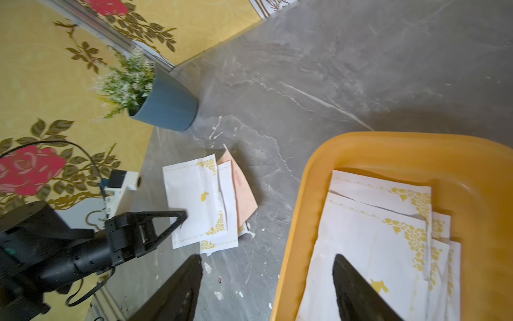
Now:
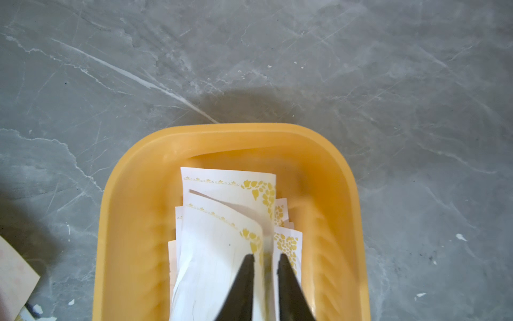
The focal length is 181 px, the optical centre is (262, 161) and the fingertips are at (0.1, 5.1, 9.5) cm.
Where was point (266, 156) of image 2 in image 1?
[421, 167]
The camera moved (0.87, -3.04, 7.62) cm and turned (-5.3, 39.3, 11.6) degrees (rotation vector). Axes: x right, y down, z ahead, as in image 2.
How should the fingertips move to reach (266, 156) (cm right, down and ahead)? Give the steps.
In image 1: (421, 167)
Lens distortion: small, but non-square pixels can throw off triangulation
Depth by eye ≈ 17.5 cm
Right of the camera = (x - centre x) · depth / focal length = (266 - 262) · 17.5 / 181 = 0.4 cm
Down from the camera = (y - centre y) · depth / focal length = (156 - 161) · 17.5 / 181 = -0.5 cm
Offset = (right, down, depth) - fingertips = (0.4, -0.5, 17.5) - (0.1, 5.1, 9.5) = (0.3, -5.6, 8.0) cm
Is that point where the fingertips would close? no
